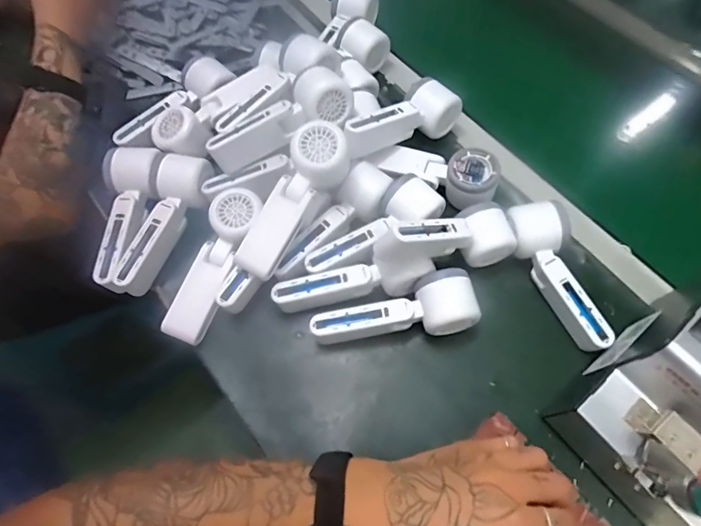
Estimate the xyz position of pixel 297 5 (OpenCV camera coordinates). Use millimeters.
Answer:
(-79, -388, 663)

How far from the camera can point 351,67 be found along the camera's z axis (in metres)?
0.54

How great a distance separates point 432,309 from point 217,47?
457mm

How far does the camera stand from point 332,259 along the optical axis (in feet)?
1.51

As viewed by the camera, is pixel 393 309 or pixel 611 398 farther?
pixel 393 309

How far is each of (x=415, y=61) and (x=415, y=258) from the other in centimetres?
82.1

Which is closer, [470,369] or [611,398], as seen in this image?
[611,398]

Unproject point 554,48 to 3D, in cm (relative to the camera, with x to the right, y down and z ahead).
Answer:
(51.1, -53.5, 107.3)

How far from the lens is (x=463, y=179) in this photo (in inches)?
18.91

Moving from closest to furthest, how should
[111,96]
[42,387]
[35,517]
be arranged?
[35,517], [111,96], [42,387]

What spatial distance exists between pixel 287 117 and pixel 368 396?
12.14 inches

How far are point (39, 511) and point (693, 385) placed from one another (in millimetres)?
463

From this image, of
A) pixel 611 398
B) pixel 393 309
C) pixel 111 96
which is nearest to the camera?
pixel 611 398

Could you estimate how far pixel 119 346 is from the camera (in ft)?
2.95

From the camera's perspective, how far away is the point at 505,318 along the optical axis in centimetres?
46.5

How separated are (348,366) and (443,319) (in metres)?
0.11

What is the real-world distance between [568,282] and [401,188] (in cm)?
19.6

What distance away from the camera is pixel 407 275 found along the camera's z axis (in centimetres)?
43.8

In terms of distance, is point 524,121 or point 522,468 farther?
point 524,121

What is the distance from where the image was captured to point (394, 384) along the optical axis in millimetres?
440

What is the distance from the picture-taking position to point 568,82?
113.4cm

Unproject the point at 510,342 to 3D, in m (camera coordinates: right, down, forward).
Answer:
(0.168, 0.083, 0.455)

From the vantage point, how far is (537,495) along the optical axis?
0.31 meters
